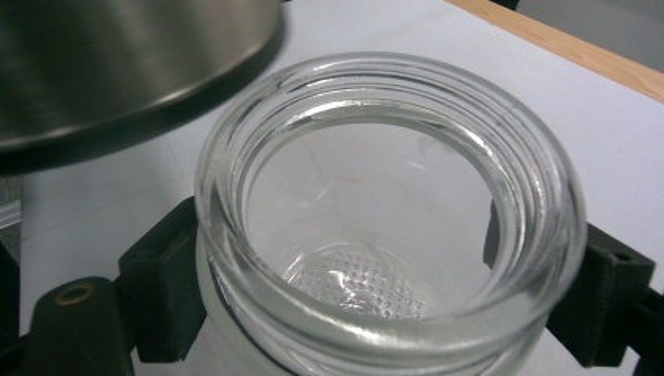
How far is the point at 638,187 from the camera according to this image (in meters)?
0.24

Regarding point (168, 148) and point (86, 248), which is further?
point (168, 148)

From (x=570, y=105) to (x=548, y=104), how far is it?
19 millimetres

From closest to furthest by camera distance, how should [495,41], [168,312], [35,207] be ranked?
[168,312] < [35,207] < [495,41]

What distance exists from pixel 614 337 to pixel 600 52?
46.8 centimetres

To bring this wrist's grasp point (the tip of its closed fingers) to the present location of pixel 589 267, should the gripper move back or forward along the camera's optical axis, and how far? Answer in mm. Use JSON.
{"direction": "back", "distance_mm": 43}

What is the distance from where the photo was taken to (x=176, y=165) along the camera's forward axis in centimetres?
26.6

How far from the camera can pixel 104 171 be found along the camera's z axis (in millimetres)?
263

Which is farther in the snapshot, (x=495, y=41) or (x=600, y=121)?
(x=495, y=41)

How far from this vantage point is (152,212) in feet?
0.78

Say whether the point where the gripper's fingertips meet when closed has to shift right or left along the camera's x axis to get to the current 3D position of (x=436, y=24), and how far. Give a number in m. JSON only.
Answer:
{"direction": "right", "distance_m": 0.120}

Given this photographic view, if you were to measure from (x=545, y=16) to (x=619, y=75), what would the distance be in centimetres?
145.7

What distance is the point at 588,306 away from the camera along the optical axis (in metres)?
0.07

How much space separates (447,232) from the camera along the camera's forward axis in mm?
215

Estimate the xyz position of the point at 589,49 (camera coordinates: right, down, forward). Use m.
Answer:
(0.313, -0.168, 0.410)

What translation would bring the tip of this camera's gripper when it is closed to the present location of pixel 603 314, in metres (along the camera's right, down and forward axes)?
(0.046, 0.019, -0.045)

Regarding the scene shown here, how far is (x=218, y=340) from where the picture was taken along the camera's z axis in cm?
18.1

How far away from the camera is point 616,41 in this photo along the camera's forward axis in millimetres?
1347

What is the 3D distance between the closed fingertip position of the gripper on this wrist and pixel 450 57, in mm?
316

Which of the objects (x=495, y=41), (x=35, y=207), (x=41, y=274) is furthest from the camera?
(x=495, y=41)

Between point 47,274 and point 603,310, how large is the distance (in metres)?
0.27

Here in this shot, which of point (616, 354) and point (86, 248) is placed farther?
point (86, 248)

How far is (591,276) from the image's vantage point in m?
0.07

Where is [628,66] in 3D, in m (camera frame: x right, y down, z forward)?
(0.336, -0.137, 0.383)

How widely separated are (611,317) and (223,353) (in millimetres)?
168

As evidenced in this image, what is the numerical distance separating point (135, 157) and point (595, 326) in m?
0.30

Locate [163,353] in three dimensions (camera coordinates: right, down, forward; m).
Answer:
(-0.034, 0.034, 0.069)
